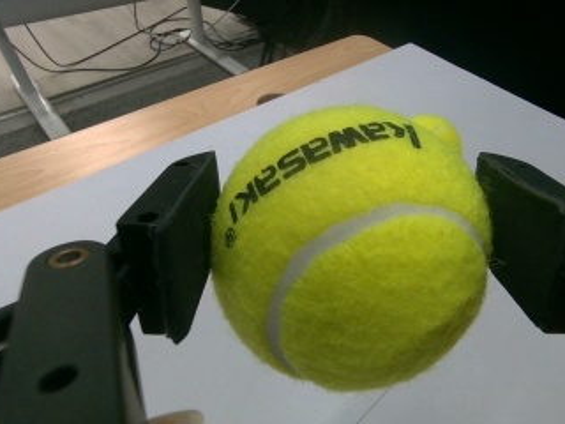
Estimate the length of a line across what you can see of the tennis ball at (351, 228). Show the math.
True size ≈ 5.4 cm
Edge pixels: (351, 106), (351, 389)
Size in pixels = 389 - 106 = 283 px
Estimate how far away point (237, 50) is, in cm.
199.5
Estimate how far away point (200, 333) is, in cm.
25.3
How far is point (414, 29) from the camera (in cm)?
132.4
